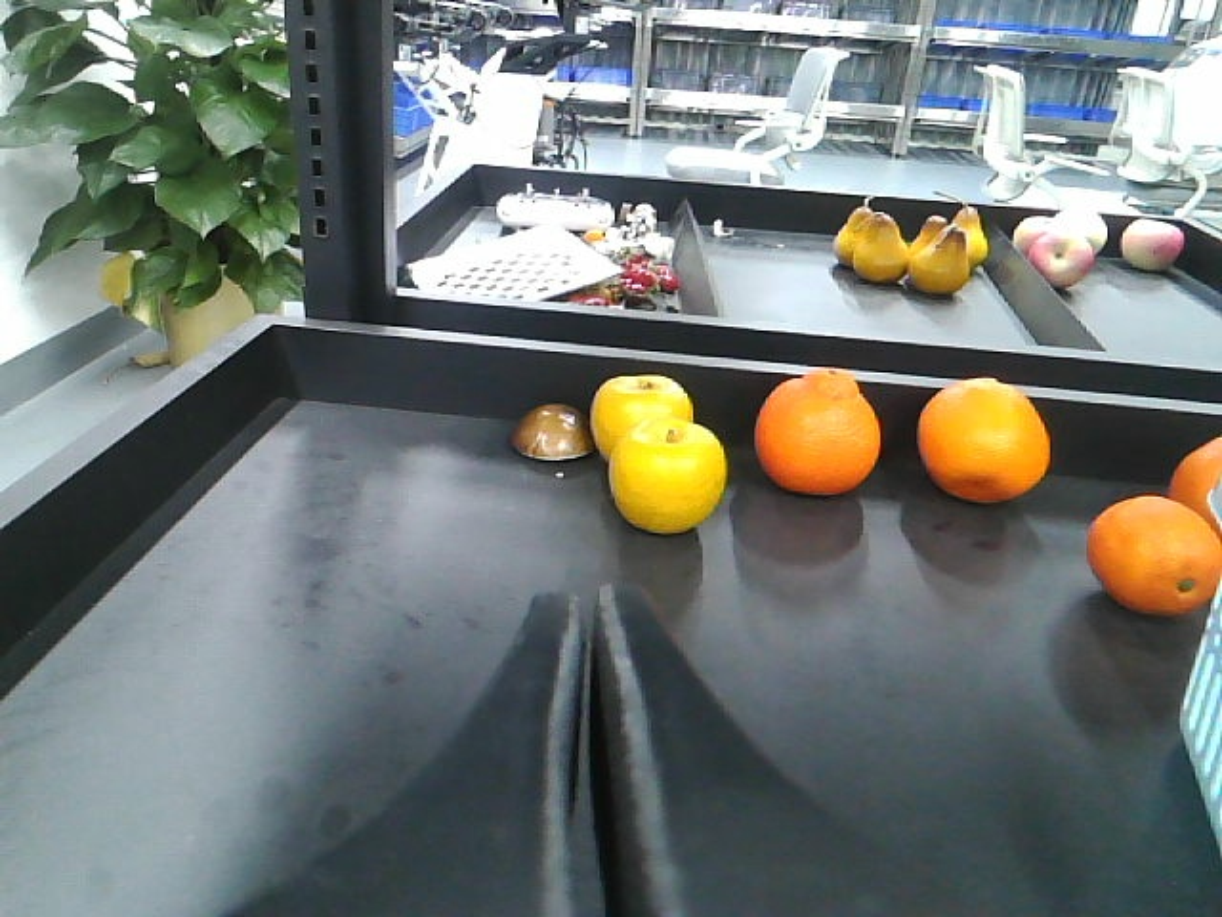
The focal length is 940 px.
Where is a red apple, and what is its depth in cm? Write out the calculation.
Position in the image: (1062, 256)
Edge pixels: (1042, 235), (1083, 275)
Span in the image = √((1083 - 1042)² + (275 - 235)²) = 57 px
Actual span ≈ 8.6 cm
Distance = focal length · actual span / span in the image = 940 · 8.6 / 57 = 141.8 cm
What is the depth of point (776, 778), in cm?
7.5
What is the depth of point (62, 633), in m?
0.53
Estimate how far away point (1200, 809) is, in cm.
46.8
